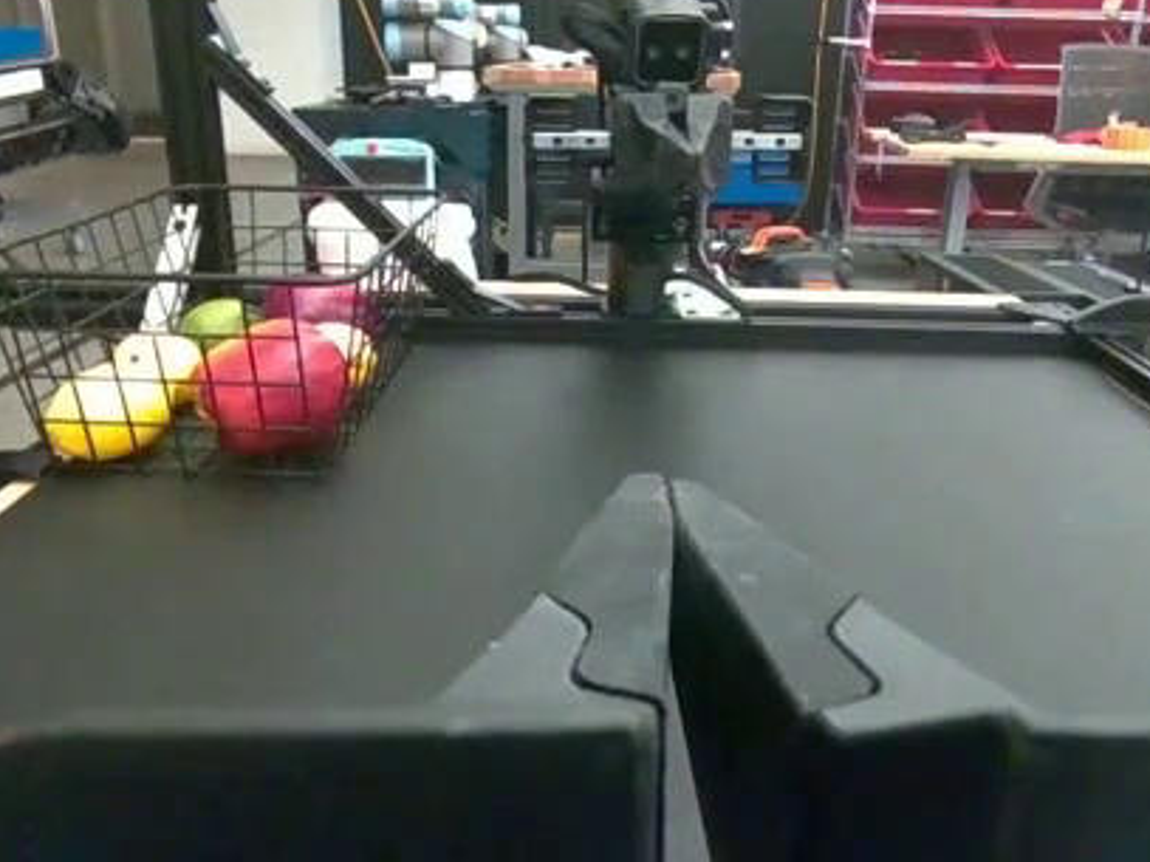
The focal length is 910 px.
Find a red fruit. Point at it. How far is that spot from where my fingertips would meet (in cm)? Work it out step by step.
Where the fingertips would meet: at (678, 514), depth ≈ 10.9 cm
Red fruit: at (272, 377), depth ≈ 51.2 cm
Forward = object depth - fingertip depth = 51.2 - 10.9 = 40.3 cm
Right of the fingertips ≈ -18.9 cm
Down from the fingertips ≈ -0.8 cm
Total distance = √(forward² + right² + down²) = √(40.3² + (-18.9)² + (-0.8)²) = 44.5 cm
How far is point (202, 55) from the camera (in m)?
0.691
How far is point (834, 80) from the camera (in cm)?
432.1
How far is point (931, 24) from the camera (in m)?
4.172
